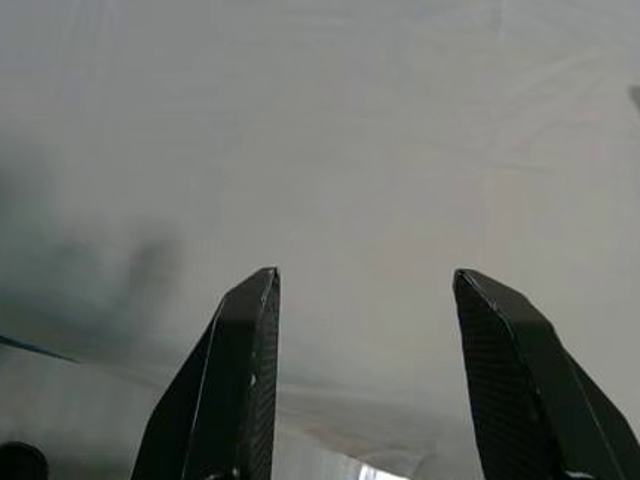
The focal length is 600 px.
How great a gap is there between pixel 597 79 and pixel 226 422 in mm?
343

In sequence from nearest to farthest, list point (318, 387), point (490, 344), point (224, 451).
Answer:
point (224, 451) < point (490, 344) < point (318, 387)

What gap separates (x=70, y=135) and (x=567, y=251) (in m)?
0.28

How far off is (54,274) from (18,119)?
92mm

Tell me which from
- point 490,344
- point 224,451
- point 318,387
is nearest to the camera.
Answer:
point 224,451

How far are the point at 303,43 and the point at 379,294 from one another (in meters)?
0.15

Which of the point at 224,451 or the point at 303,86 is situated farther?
the point at 303,86

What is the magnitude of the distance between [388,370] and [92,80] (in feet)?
0.76

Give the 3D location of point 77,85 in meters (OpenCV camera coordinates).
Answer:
(-0.139, -0.089, 0.344)

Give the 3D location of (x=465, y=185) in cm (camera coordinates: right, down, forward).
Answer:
(7.9, -3.0, 33.1)

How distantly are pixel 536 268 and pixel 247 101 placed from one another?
0.600ft

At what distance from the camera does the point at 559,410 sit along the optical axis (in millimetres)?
74

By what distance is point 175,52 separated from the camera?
0.35 m

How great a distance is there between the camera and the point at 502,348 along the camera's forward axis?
87mm

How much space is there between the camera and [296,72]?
0.35m

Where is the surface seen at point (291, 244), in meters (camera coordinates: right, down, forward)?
(-0.015, 0.003, 0.323)

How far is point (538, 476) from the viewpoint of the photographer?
7.3cm

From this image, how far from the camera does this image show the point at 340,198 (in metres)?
0.33

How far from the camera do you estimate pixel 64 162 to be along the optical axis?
1.092 feet

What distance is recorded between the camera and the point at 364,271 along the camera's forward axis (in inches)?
12.61

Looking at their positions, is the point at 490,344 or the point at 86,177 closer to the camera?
the point at 490,344

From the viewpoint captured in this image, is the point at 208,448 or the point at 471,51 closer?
the point at 208,448

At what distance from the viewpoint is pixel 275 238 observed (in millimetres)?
324
